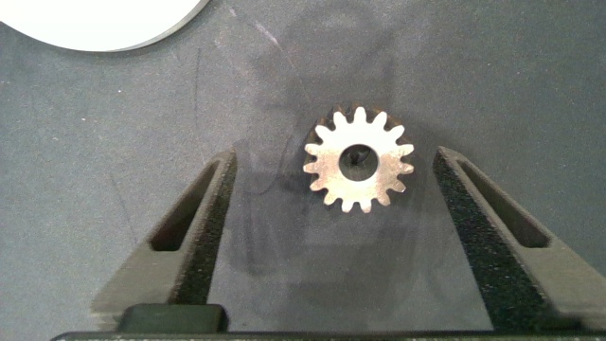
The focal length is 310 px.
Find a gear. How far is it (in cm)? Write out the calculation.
Position in the image: (361, 135)
Endpoints: (356, 201), (361, 107)
Span in the image = sqrt((361 - 356)^2 + (201 - 107)^2) = 94 px
True span ≈ 3.5 cm
Distance from the camera = focal length * true span / span in the image = 310 * 3.5 / 94 = 11.5 cm
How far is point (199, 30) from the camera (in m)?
0.129
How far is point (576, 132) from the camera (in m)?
0.132
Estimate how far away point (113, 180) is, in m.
0.156
